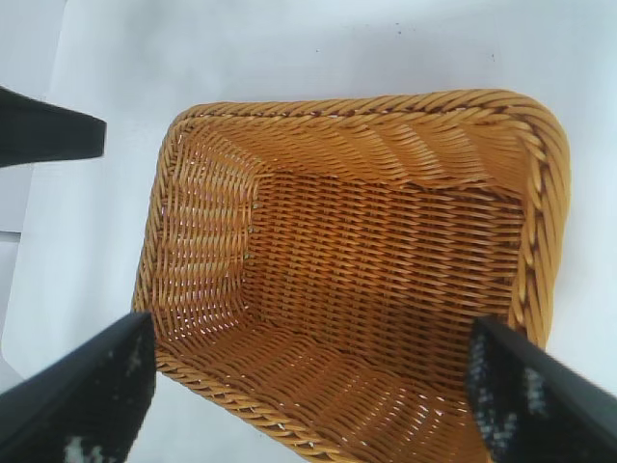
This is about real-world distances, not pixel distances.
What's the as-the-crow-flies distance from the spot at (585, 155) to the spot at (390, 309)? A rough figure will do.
The distance is about 15 centimeters.
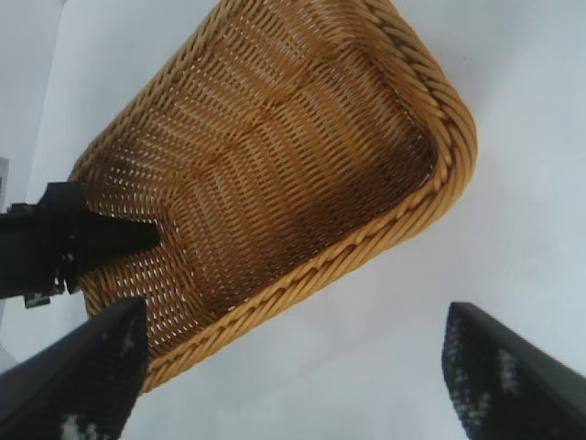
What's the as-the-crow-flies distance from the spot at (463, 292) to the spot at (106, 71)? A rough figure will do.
The distance is about 53 centimeters.
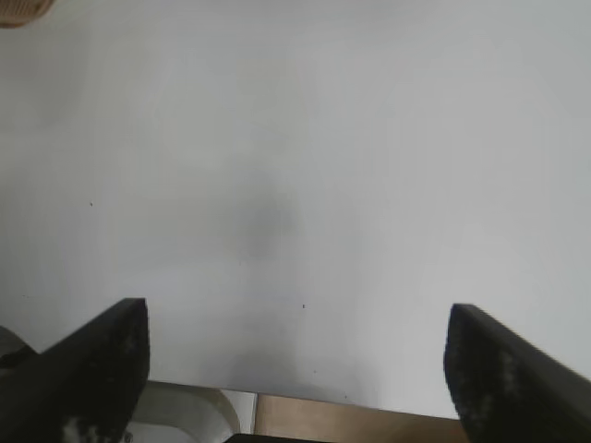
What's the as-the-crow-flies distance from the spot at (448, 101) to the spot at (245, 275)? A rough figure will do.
The distance is about 20 centimeters.
